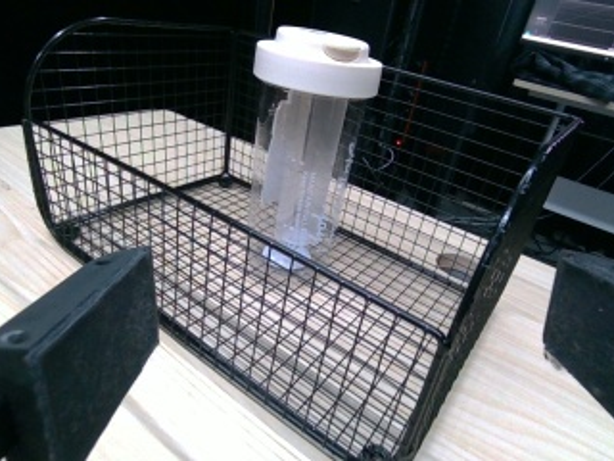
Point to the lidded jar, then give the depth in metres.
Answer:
(311, 164), 0.279 metres

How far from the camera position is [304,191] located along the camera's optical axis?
289 millimetres

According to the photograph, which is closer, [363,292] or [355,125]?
[363,292]

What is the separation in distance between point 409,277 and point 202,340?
0.637 ft

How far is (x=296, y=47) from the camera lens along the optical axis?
248mm

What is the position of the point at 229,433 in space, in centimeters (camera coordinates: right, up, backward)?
(-4.1, -10.7, -22.0)

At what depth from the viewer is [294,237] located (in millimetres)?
310

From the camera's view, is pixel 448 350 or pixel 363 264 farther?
pixel 363 264

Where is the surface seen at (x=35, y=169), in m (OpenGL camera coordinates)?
(-0.205, 0.046, -0.313)

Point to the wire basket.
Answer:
(469, 317)

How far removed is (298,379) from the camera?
9.79 inches

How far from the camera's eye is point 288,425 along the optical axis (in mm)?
229

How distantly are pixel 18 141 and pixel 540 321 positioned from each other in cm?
59.0

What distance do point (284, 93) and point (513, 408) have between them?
0.810 ft

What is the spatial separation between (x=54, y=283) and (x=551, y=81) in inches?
57.13

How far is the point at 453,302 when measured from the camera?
1.144ft

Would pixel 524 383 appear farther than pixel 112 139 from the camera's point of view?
No

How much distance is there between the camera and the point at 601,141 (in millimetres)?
1714

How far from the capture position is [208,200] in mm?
440
